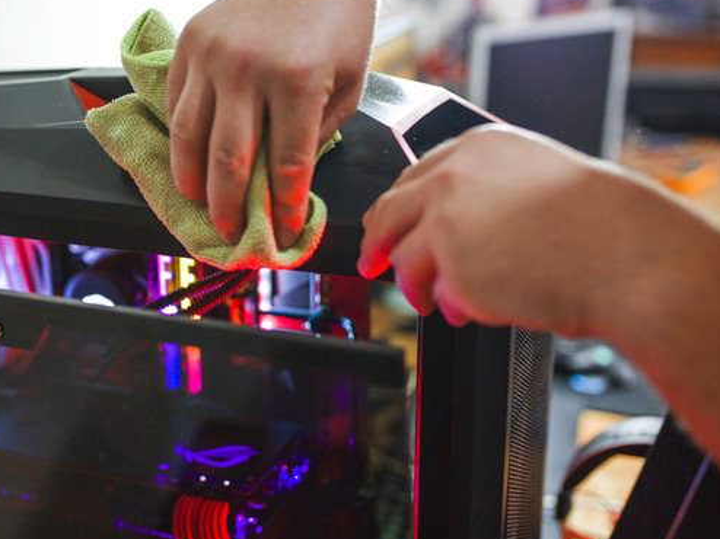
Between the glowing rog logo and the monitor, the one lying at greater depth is the monitor.
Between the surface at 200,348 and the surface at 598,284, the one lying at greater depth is the surface at 200,348.
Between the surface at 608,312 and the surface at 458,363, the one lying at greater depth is the surface at 458,363.
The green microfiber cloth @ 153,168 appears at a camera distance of 77.6 cm.
